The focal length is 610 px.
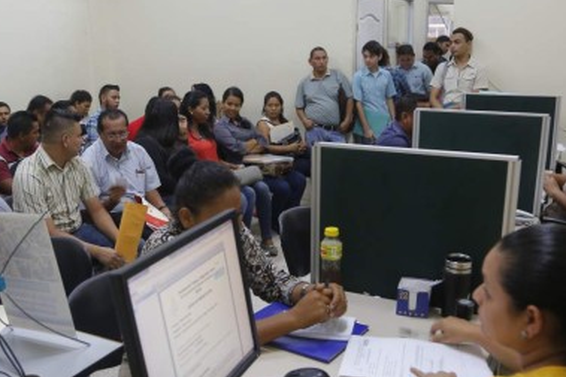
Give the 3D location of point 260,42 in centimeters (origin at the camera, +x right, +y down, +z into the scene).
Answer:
(-23, -148, 635)

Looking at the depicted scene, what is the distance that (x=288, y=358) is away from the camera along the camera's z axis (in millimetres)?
1578

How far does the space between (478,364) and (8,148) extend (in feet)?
12.4

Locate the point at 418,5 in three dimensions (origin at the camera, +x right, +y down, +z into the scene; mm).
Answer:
(1435, -1932, 6674)

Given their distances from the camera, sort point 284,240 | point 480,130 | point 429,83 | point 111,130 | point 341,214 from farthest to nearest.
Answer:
point 429,83 > point 111,130 > point 480,130 > point 284,240 > point 341,214

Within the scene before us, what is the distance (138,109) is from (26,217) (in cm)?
588

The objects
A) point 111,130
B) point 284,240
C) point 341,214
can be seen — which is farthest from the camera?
point 111,130

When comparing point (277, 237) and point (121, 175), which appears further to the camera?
point (277, 237)

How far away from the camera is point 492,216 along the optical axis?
1802mm

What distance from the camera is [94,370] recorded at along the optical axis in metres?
1.64

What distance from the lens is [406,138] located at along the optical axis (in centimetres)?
372

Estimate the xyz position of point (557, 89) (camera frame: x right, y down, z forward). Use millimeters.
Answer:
(2295, -825, 5279)

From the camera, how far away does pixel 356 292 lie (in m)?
2.05

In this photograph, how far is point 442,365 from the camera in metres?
1.51

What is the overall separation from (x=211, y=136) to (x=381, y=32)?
233cm

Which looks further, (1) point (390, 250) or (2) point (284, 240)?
(2) point (284, 240)

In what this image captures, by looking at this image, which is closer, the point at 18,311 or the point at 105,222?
the point at 18,311

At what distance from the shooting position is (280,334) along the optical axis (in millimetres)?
1619

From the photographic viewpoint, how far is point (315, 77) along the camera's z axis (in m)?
6.01

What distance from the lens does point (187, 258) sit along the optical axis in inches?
43.6

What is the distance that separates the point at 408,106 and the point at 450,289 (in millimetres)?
2126

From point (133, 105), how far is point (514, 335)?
6.63 m

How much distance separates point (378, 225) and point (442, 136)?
1.49 m
